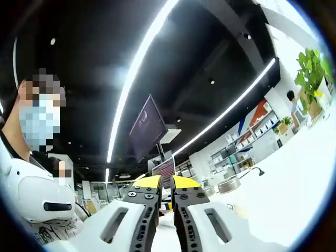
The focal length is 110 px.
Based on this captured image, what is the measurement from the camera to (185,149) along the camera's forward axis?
4.987 m

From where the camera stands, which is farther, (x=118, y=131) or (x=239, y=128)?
(x=239, y=128)

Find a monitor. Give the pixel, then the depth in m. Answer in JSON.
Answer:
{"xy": [147, 127], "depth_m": 0.890}

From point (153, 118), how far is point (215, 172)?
4.950m

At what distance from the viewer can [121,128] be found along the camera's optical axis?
2948 millimetres

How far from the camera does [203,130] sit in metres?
3.991

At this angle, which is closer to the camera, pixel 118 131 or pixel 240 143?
pixel 118 131

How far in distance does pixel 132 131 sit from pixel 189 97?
2035 millimetres

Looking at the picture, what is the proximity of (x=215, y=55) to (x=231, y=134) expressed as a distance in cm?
412.9

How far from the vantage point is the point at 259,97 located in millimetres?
3485

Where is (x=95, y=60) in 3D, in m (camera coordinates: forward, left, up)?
(1.395, 1.253, 1.128)

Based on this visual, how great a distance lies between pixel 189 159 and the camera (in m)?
5.329

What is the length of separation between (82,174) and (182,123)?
5793mm

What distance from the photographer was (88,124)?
2.435 m

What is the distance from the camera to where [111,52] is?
139.9 centimetres

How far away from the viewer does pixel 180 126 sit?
361.4 cm

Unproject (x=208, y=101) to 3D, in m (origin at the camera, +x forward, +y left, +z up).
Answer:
(3.043, -1.246, 0.703)

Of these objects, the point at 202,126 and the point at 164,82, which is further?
the point at 202,126
